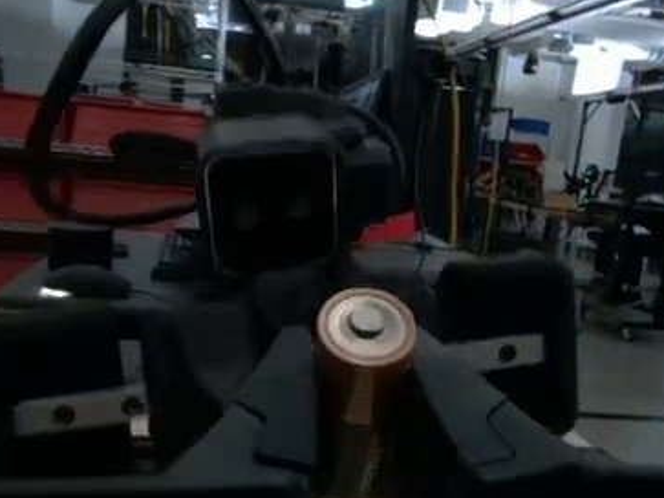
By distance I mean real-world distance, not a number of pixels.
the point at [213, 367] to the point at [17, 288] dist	77.7 cm
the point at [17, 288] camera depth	81.8 cm
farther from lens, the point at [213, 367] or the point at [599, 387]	The point at [599, 387]
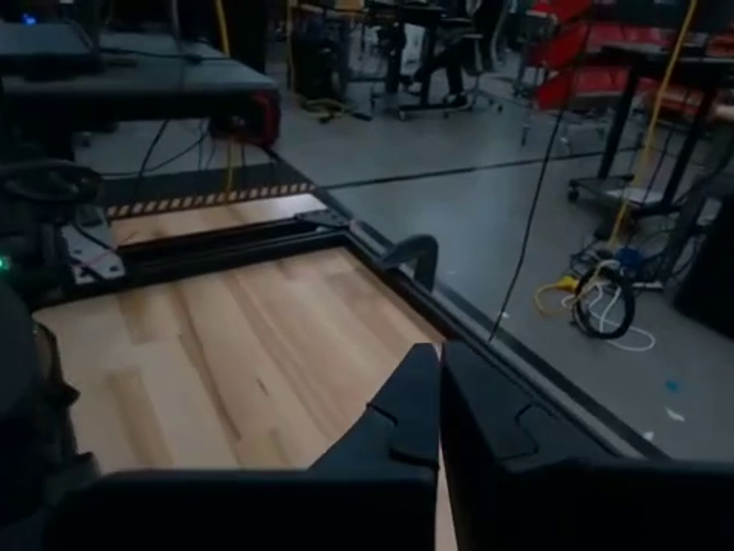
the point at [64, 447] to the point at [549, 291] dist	227.5 cm
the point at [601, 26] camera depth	351.4 cm
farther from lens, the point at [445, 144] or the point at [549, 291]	The point at [445, 144]
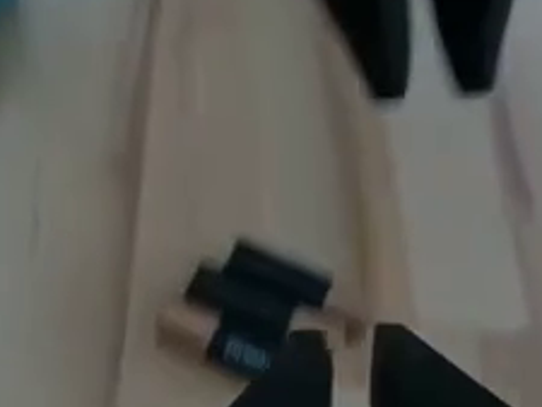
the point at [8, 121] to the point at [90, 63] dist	4.1 cm
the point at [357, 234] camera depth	27.3 cm
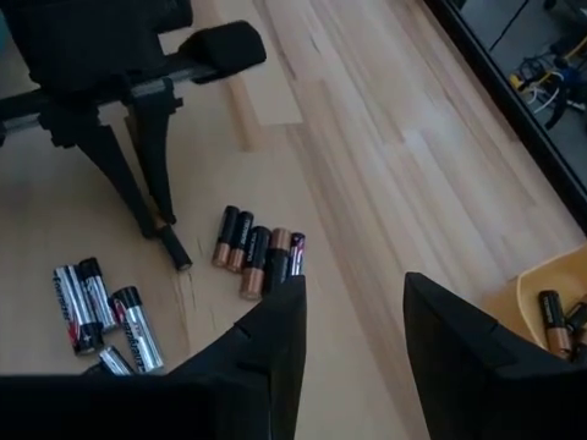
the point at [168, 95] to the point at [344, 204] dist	15.4 cm
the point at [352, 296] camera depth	27.7 cm
